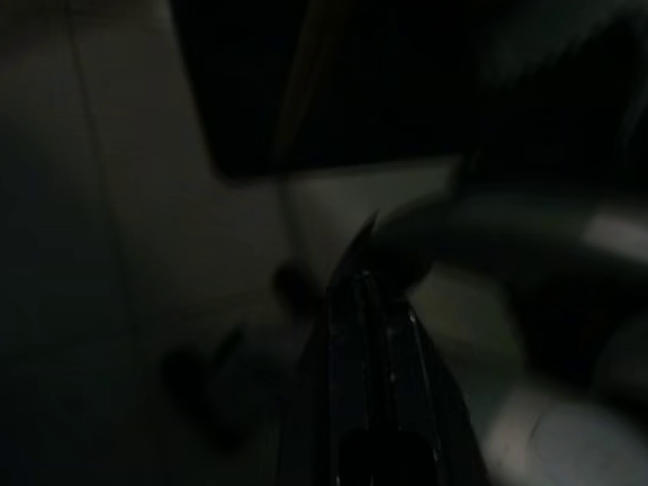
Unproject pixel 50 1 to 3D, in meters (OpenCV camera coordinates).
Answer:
(-0.533, -0.470, 0.852)

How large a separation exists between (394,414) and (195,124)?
91.3 centimetres

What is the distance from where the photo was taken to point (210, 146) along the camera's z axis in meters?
0.900

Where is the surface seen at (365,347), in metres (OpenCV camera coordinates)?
(0.007, 0.019, 0.082)

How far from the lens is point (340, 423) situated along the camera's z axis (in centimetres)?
7.1

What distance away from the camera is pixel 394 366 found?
7.8cm

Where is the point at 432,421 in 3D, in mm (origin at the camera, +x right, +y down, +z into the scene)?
(17, 28, 70)

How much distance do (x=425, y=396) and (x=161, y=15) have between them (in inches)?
41.64

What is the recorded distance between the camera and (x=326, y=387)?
0.076 m

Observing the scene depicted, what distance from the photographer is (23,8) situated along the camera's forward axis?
2.738ft

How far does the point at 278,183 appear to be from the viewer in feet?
3.135

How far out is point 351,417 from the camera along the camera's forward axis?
0.234ft

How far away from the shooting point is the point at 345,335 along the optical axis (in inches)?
3.34

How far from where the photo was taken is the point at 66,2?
2.824 feet
